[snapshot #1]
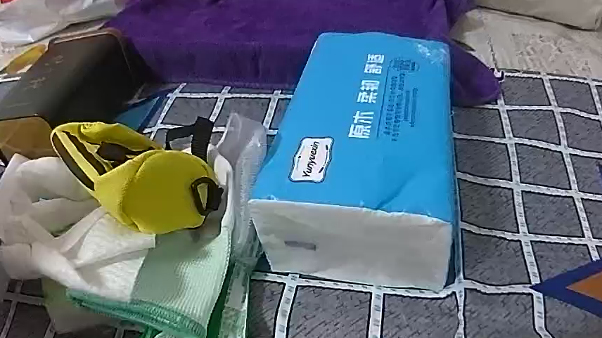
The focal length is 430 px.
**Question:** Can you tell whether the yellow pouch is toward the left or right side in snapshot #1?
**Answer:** Left

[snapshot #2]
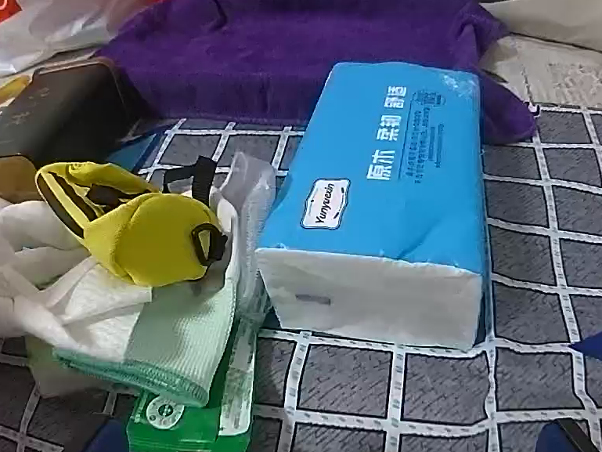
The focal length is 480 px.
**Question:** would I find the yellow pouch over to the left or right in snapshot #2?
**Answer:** Left

